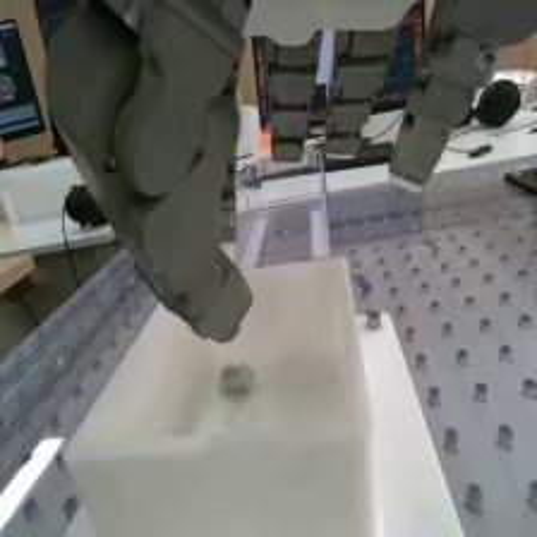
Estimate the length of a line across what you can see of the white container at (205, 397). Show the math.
Real size: about 10.1 cm
Endpoints: (101, 397), (365, 397)
Size in pixels = 365 - 101 = 264 px
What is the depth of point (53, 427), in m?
0.22
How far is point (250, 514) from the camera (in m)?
0.11
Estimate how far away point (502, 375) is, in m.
0.18
